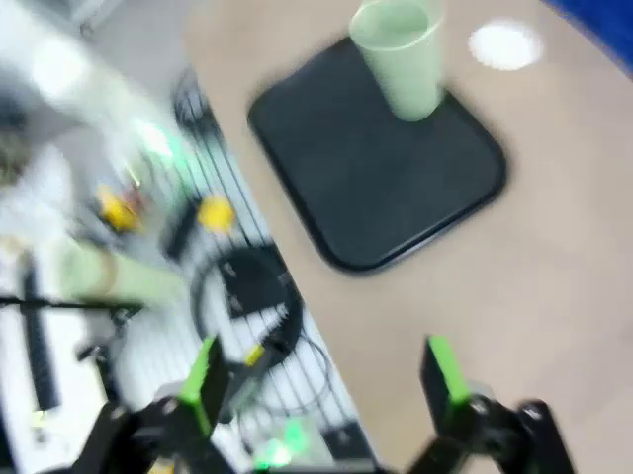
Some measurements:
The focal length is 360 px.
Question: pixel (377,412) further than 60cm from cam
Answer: no

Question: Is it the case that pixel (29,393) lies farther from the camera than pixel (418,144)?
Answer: yes

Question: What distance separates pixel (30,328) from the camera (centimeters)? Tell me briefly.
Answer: Depth: 71.2cm.

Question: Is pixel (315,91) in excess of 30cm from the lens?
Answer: yes

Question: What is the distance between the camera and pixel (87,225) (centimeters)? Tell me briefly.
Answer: Its depth is about 71.8cm.

